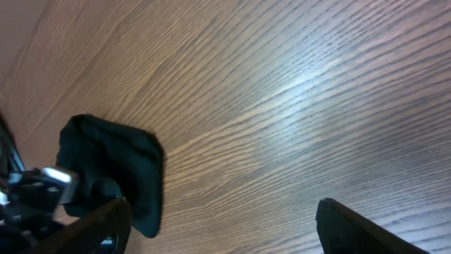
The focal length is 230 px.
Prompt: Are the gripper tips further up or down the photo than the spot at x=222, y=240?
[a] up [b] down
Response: [a]

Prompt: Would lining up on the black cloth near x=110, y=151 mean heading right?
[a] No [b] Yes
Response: [a]

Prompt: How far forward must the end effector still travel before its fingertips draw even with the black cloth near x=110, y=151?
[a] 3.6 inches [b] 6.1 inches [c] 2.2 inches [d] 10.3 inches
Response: [d]

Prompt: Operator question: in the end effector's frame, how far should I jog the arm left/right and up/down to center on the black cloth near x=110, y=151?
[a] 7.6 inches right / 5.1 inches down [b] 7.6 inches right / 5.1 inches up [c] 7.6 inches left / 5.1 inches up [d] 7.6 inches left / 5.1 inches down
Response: [d]

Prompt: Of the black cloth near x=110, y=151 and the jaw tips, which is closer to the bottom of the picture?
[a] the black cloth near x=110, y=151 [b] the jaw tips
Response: [b]

